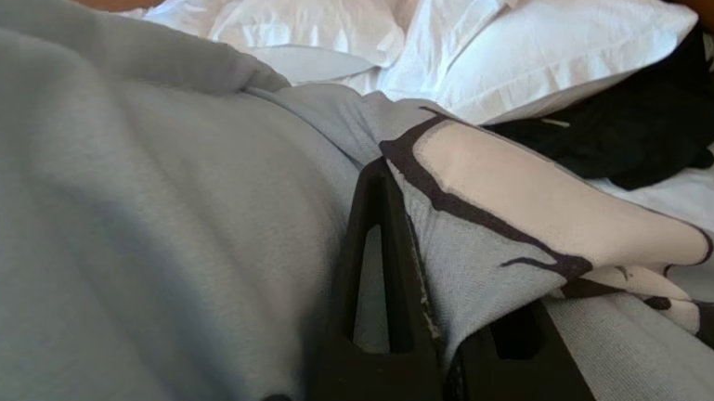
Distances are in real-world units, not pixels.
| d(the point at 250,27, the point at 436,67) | 423 mm |
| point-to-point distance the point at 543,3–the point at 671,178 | 359 mm |
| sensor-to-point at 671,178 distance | 968 mm |
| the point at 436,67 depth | 1114 mm |
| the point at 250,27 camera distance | 1277 mm |
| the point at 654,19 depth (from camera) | 909 mm |
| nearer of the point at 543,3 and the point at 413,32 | the point at 543,3 |
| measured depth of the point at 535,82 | 981 mm |
